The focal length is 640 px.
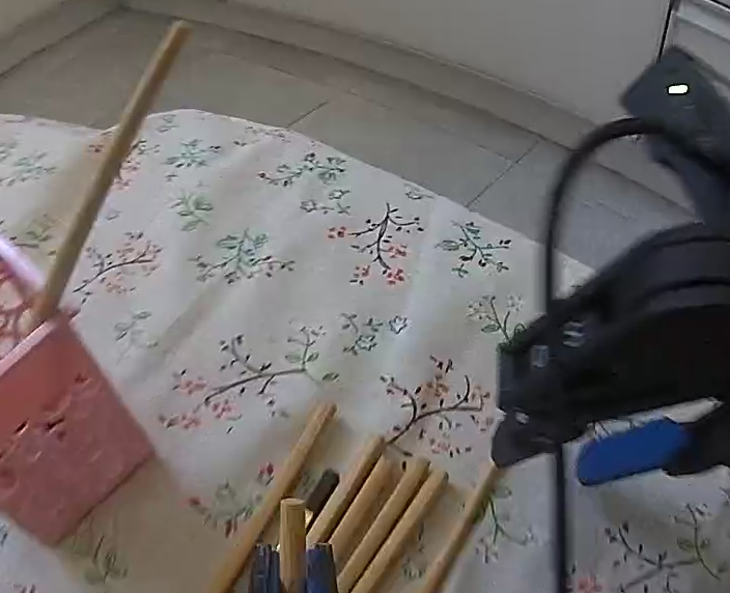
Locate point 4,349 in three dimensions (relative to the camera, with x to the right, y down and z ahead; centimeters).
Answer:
(-15.8, 1.9, 25.1)

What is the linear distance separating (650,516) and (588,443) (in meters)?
0.045

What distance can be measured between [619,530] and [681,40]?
572 millimetres

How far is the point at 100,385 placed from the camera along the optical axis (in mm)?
224

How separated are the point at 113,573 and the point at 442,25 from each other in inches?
30.73

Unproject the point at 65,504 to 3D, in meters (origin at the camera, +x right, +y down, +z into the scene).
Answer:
(-0.125, 0.084, 0.236)

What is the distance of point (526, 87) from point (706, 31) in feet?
0.885

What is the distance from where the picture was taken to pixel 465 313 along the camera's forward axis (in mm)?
318

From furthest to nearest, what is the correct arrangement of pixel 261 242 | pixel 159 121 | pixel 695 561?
pixel 159 121 > pixel 261 242 > pixel 695 561

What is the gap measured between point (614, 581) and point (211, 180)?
1.043 ft

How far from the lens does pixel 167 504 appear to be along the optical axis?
0.834 feet

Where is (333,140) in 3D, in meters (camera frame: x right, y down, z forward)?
(-0.041, -0.219, 0.877)

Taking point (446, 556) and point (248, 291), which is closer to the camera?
point (446, 556)

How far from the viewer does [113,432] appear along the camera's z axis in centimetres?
24.1

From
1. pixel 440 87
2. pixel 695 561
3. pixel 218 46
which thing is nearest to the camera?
pixel 695 561

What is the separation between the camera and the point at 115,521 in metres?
0.249

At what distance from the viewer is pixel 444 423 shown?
0.281 meters

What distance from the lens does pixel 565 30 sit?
69.5 centimetres

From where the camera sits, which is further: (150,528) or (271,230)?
(271,230)

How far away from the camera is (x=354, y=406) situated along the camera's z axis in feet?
0.933

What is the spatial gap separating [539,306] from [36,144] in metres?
0.374

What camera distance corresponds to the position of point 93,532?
0.246 meters
